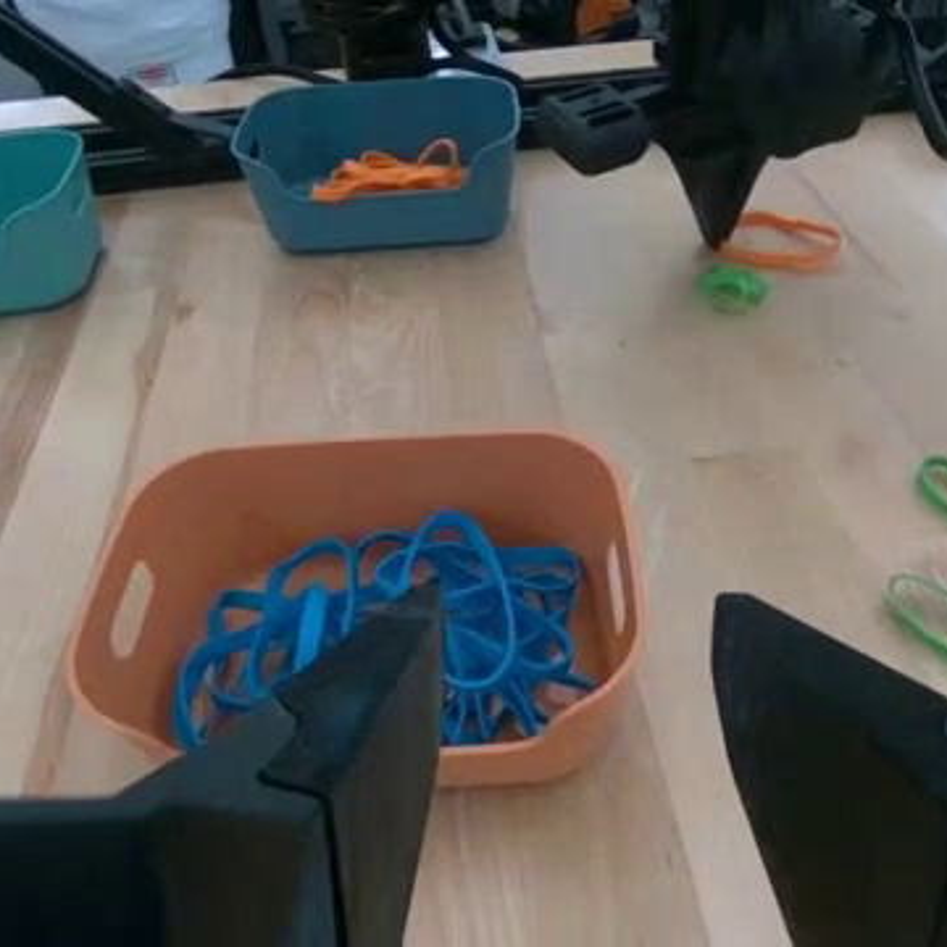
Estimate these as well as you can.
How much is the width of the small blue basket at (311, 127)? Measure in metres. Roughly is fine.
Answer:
That'd be about 0.14 metres.
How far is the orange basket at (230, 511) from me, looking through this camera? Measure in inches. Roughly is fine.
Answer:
11 inches, roughly.
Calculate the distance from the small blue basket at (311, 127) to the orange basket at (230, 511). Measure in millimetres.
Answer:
roughly 317 millimetres
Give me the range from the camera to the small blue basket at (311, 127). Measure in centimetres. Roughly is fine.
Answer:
Roughly 51 centimetres from the viewpoint.
